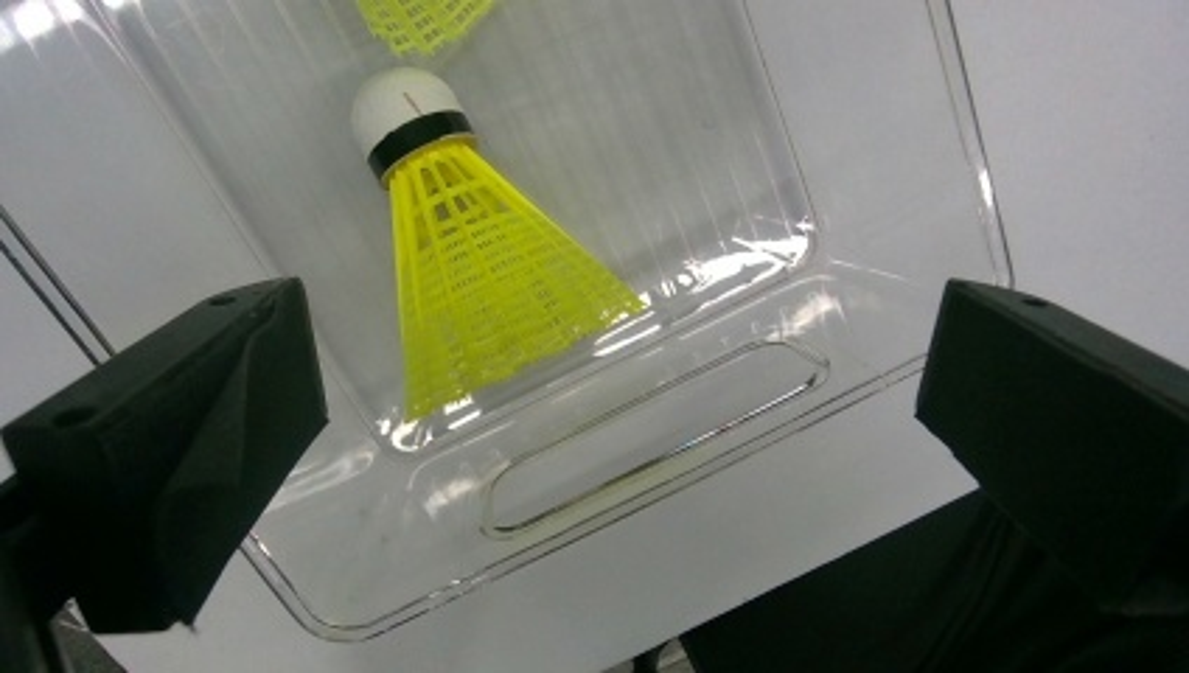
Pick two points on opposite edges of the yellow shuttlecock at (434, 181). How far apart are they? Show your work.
Actual size ≈ 7.5 cm
Endpoints: (381, 74), (527, 365)
Apparent size = √((527 - 381)² + (365 - 74)²) = 326 px
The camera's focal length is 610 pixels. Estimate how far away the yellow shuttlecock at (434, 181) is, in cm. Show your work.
Depth = focal length × actual size / apparent size = 610 × 7.5 / 326 = 14.0 cm
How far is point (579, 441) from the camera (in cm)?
20.3
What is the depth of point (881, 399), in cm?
21.5
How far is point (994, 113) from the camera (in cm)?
19.0
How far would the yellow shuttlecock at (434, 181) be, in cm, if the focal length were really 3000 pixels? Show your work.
Depth = focal length × actual size / apparent size = 3000 × 7.5 / 326 = 69.0 cm
